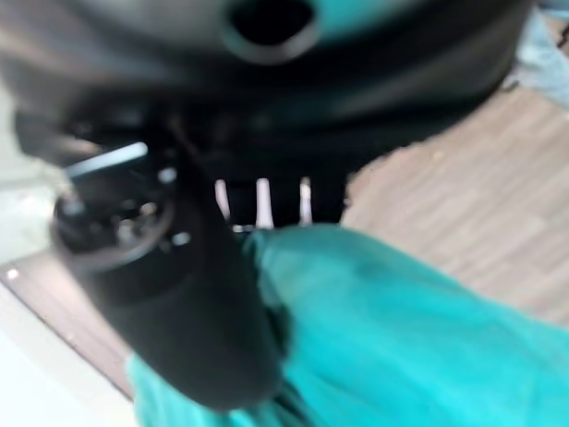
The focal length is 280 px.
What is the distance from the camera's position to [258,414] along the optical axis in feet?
0.334

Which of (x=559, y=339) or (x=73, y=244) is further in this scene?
(x=559, y=339)

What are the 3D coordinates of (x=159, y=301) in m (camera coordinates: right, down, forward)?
(-0.028, 0.020, 0.061)

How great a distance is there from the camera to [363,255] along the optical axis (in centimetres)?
10.2

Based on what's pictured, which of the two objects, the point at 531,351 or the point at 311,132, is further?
the point at 531,351

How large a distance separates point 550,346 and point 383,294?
0.177 ft

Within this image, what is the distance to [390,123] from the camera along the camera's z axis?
0.067 meters

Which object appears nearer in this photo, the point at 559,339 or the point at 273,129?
the point at 273,129

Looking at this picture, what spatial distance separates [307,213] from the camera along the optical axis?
137mm

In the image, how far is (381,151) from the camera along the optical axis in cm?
7.5

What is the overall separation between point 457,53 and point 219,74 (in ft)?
0.160

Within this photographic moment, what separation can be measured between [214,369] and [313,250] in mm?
50

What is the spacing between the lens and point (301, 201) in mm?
134

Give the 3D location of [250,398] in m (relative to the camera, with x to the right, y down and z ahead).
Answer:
(-0.010, 0.056, 0.082)

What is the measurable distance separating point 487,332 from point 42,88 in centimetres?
13.8

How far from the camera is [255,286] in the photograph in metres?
0.079

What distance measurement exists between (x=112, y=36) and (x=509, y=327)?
0.139 meters

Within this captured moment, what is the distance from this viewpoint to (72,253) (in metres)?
0.058

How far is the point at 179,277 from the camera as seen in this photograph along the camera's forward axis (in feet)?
0.197

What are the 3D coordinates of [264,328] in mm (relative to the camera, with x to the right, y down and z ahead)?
(-6, 34, 81)

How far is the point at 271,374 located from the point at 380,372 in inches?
1.43
